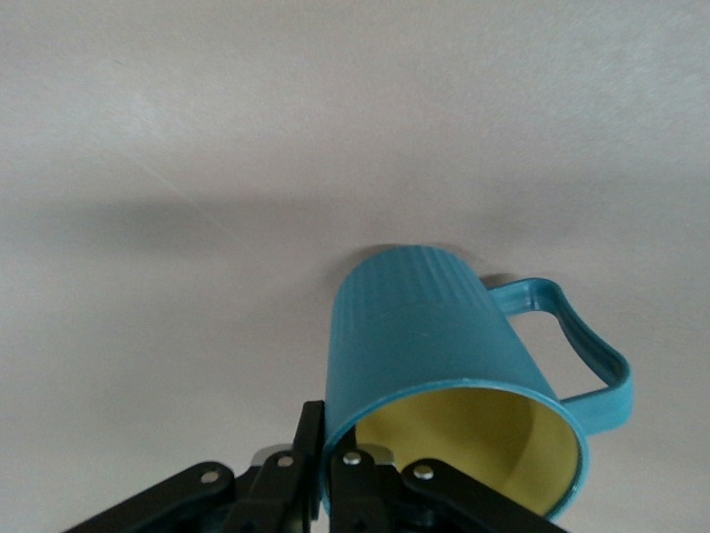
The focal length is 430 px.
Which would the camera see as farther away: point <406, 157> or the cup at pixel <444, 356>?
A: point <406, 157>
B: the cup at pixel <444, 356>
A

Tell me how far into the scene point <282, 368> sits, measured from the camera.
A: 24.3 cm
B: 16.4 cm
A

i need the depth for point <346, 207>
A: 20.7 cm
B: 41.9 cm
A

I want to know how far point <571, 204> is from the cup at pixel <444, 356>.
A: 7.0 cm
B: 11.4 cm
B

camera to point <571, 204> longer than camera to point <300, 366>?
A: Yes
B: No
B

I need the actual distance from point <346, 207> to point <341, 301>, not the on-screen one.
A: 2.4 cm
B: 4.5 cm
B

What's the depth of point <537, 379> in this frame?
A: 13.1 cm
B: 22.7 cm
A

